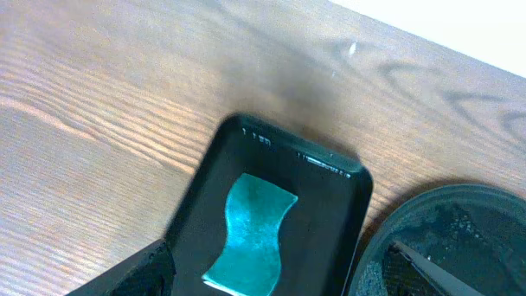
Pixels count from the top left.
| required lateral move for the round tray @ (x=458, y=251) | right |
| the sponge @ (x=251, y=238) L-R distance from jaws (centimetres) | left by 2.8 |
| the round tray @ (x=458, y=251) forward distance from tips along the tool axis (centimetres) | 19.0 |
